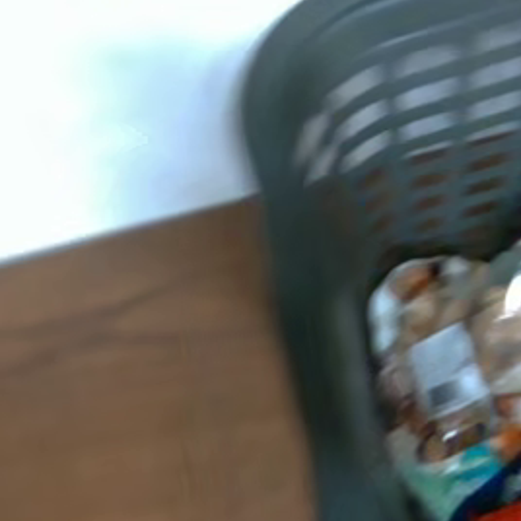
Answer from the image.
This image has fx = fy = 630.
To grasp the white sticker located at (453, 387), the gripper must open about 1.4 in.
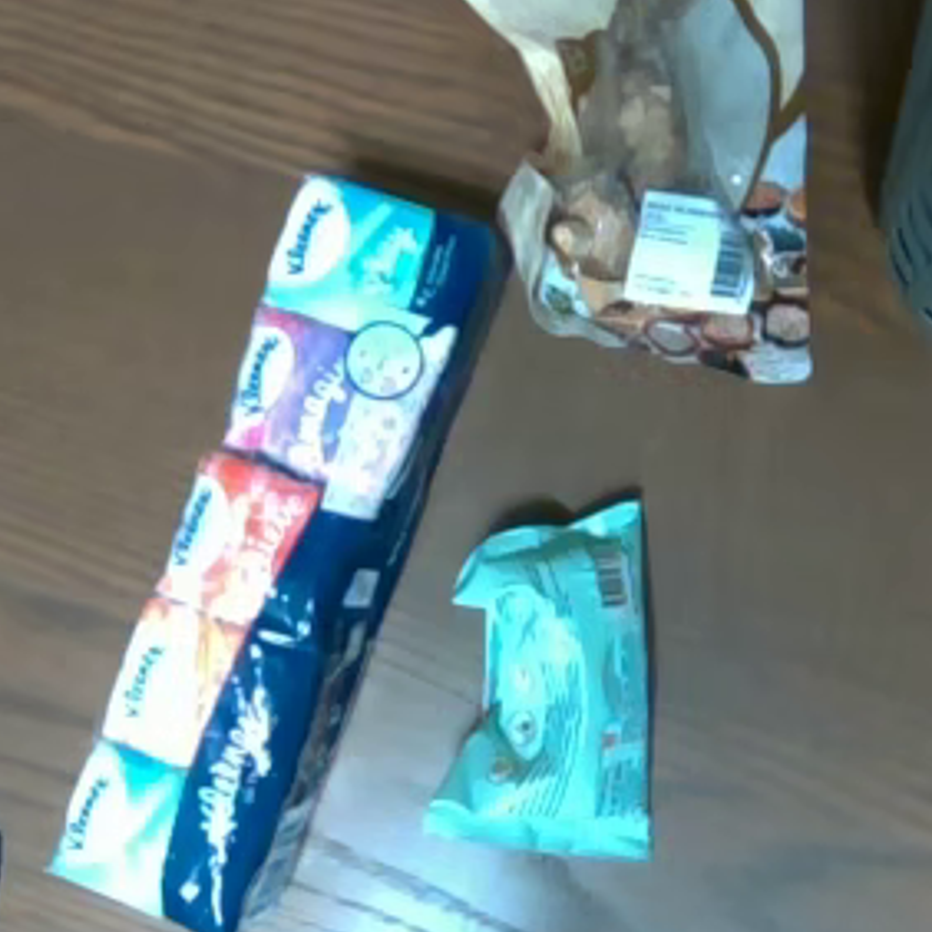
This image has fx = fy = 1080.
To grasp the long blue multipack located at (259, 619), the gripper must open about 3.2 in.
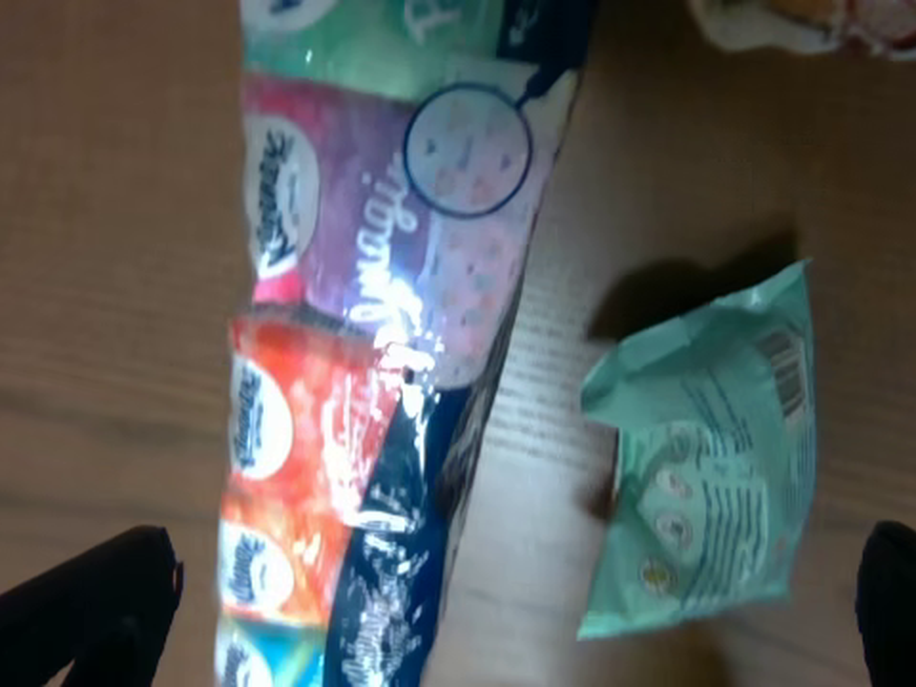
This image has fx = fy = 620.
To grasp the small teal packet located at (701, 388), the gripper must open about 2.2 in.
